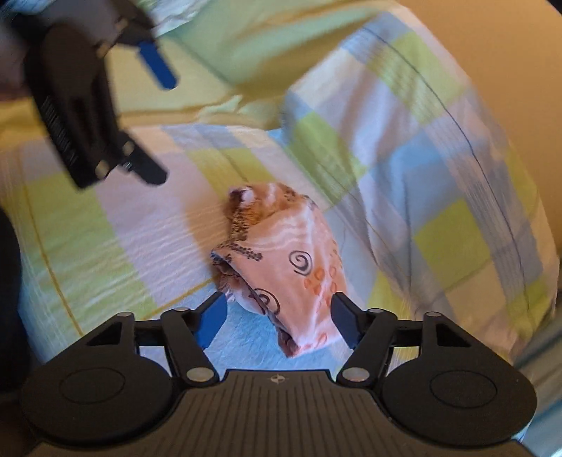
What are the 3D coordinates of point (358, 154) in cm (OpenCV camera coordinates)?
(14.8, -16.2, 47.3)

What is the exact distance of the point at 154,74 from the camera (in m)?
0.175

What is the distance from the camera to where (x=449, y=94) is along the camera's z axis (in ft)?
1.259

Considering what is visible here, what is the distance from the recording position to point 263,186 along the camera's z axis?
0.324 metres

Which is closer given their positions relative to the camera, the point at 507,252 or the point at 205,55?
the point at 507,252

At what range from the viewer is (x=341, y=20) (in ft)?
1.321

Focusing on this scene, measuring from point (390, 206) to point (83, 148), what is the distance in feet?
1.660

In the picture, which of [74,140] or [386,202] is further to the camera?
[386,202]

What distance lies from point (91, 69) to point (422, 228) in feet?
1.850

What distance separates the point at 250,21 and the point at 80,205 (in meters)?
0.584

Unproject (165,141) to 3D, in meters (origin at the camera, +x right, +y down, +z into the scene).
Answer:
(-0.158, -0.133, 0.321)

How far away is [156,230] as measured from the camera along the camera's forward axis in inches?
9.21

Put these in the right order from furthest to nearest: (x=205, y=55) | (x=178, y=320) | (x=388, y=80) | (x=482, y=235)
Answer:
(x=205, y=55) → (x=482, y=235) → (x=388, y=80) → (x=178, y=320)

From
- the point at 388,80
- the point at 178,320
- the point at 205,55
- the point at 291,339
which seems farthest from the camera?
the point at 205,55

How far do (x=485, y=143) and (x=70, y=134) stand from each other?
617 mm

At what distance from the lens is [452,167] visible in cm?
42.7

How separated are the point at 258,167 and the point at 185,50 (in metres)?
0.488

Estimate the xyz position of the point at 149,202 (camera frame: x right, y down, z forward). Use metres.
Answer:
(-0.136, -0.038, 0.247)

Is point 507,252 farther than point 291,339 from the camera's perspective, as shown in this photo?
Yes

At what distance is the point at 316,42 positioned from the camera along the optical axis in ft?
1.476

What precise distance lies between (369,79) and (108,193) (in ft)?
1.549

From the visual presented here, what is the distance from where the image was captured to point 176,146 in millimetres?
328

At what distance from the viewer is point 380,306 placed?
1.490ft
